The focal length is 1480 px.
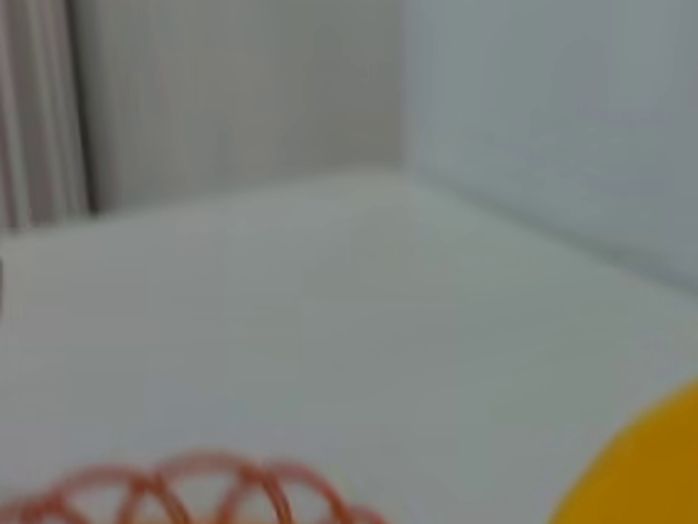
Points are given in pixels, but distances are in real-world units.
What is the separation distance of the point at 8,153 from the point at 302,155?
63.0cm

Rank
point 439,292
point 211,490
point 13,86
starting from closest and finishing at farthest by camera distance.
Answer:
point 211,490 → point 439,292 → point 13,86

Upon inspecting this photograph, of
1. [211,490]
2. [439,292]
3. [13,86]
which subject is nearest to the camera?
[211,490]

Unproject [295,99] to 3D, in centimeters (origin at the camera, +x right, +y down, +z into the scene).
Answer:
(-4.9, -15.0, 135.7)

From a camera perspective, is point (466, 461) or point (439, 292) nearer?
point (466, 461)

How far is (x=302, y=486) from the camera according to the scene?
21.29 inches

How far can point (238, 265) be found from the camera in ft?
2.578

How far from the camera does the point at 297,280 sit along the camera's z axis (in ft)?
2.507

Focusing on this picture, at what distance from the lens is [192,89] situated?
5.164 ft

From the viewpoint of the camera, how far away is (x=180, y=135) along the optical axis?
163.0 centimetres

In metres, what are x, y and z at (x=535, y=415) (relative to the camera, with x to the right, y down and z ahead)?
(0.075, 0.062, 0.602)

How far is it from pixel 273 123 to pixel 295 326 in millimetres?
732

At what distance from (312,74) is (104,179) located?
634 millimetres

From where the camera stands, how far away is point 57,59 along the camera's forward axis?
188.8 centimetres

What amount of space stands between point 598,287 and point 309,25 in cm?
61.9

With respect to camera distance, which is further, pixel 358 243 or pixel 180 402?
pixel 358 243

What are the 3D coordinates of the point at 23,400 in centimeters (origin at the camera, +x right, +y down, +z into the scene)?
(-13.7, 5.8, 62.5)

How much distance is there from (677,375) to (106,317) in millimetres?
270

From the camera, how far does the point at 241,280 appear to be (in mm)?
765

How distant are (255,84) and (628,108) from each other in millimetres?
718

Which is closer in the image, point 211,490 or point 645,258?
point 211,490

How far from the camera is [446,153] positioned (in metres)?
0.916

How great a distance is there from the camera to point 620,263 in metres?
0.777
